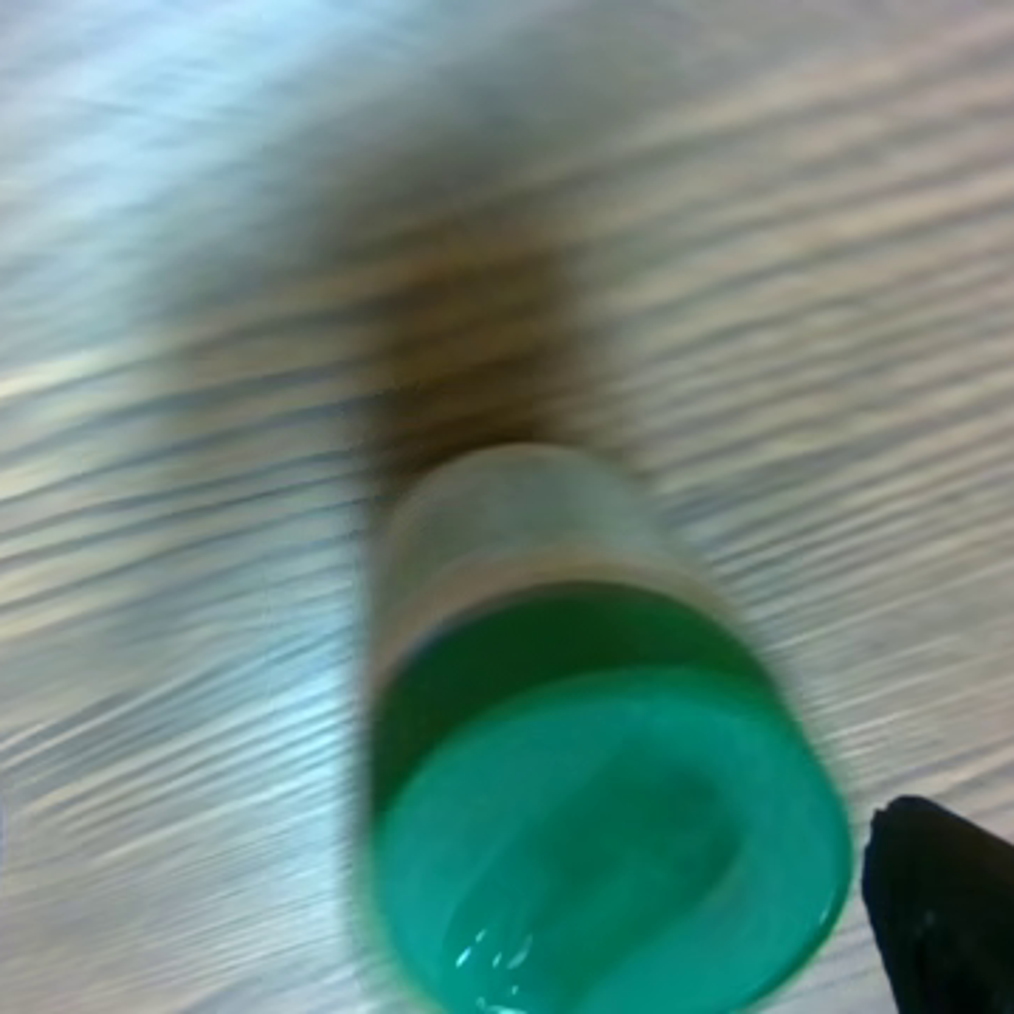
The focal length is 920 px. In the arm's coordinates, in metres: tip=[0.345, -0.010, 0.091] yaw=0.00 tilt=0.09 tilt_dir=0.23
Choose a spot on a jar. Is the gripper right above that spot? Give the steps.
Jar: pixel (598, 790)
Going straight down, the gripper lands at: (425, 776)
Offset right in the image: about 0.019 m
Offset up in the image: about -0.001 m
Image right, in the arm's axes = (cos(yaw), sin(yaw)) = (cos(0.00), sin(0.00)) = (1.000, 0.000)
Image up, in the arm's axes = (-sin(yaw), cos(yaw)) = (0.000, 1.000)
Move = offset right * image right + offset up * image up = 0.019 * (1.000, 0.000) + (-0.001) * (0.000, 1.000) = (0.019, -0.001) m
Target = tip + move = (0.345, -0.010) + (0.019, -0.001) = (0.364, -0.011) m
Distance to move = sqrt(0.019^2 + (-0.001)^2) = 0.019 m
Lined up (within 0.02 m)? 0.019 < 0.02, so yes
